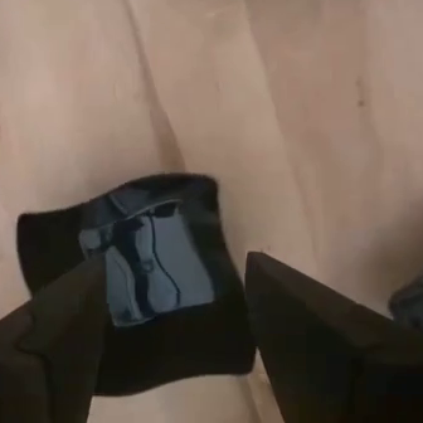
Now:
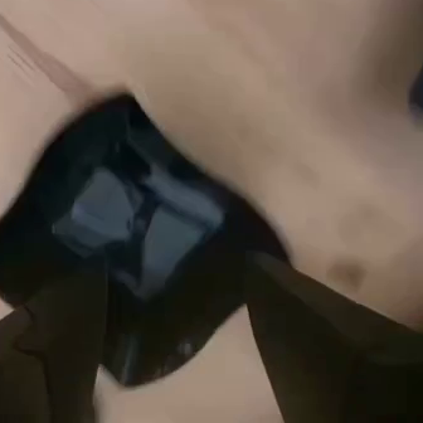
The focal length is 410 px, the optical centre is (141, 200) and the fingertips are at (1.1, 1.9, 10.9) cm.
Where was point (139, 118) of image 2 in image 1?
[208, 200]
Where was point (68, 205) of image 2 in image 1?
[102, 224]
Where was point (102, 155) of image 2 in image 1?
[157, 206]
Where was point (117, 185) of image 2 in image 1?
[149, 233]
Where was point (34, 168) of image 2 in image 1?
[107, 191]
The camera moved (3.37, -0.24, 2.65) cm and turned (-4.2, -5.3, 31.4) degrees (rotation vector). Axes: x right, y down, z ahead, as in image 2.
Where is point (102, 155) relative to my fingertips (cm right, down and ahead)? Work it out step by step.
Match in image 1: (157, 206)
Lens distortion: small
With the camera's turn undone = (157, 206) rotated by (4.2, 5.3, -31.4) degrees = (186, 158)
Parallax in x = 186 - 102 = 84 px
Pixels from centre = 186 - 141 = 45 px
Depth = (focal length × move right - pixels from centre × move ahead) / parallax = (410 × 3.37 - 45 × 2.65) / 84 = (1381.7 - 119.25) / 84 = 1262.45 / 84 = 15.0 cm
Right of the camera = (x - centre x) × depth / focal length = (102 - 141) × 15.0 / 410 = -1.4 cm
Down from the camera = (y - centre y) × depth / focal length = (155 - 200) × 15.0 / 410 = -1.6 cm
From the fingertips = (right, down, depth) - fingertips = (-1.4, -1.6, 15.0) - (1.1, 1.9, 10.9) = (-2.5, -3.5, 4.1) cm
Between the fingers? no
